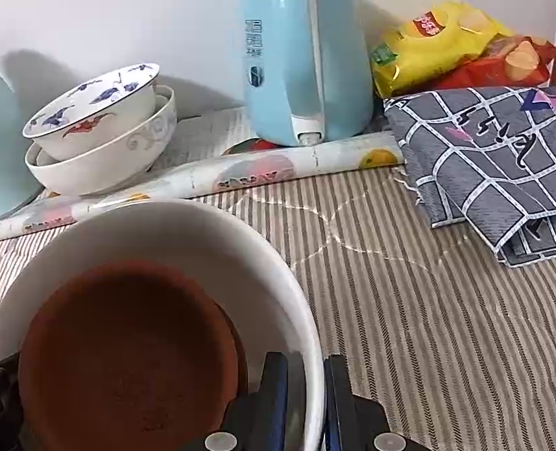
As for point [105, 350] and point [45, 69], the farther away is point [45, 69].
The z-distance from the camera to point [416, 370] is 24.3 centimetres.
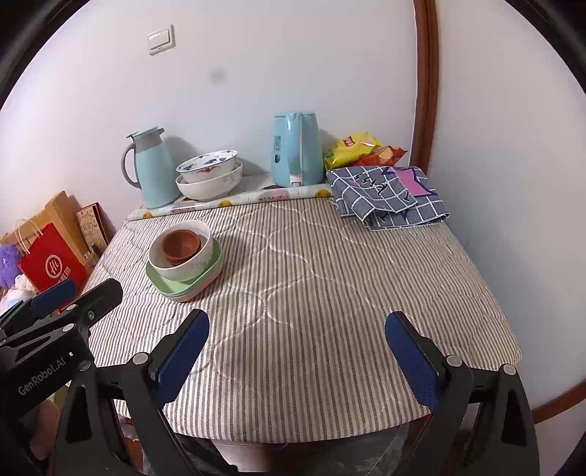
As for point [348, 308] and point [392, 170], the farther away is point [392, 170].
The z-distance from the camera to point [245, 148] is 64.1 centimetres.
